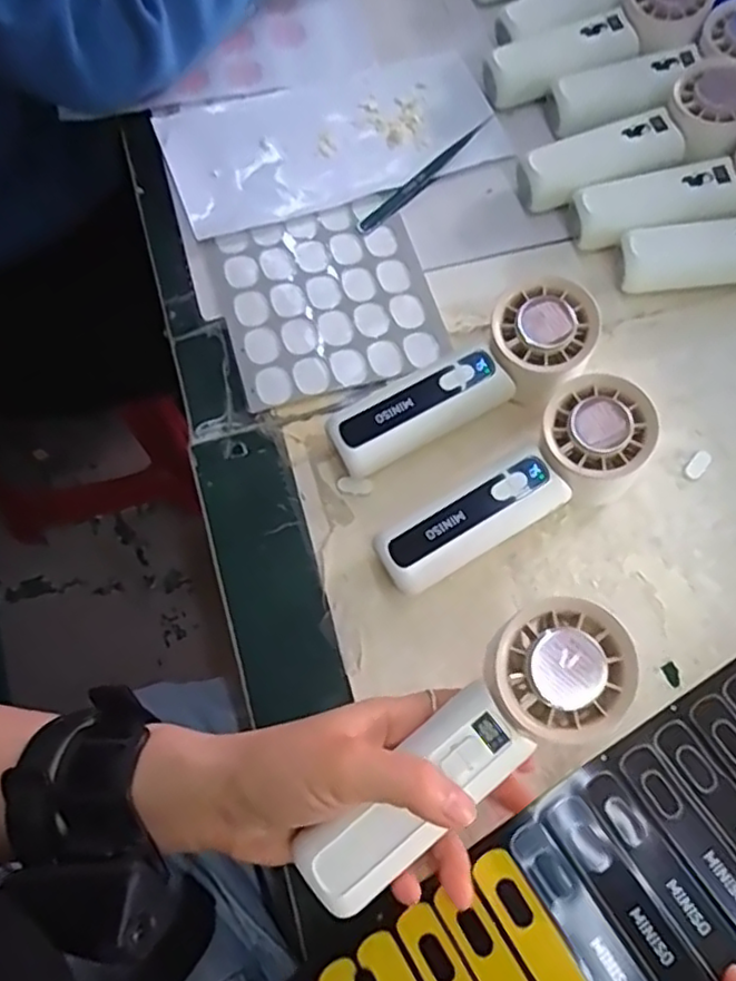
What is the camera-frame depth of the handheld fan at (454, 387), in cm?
38.0
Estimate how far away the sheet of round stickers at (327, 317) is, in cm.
43.7
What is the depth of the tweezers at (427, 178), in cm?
46.9
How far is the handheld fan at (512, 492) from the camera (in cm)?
37.4
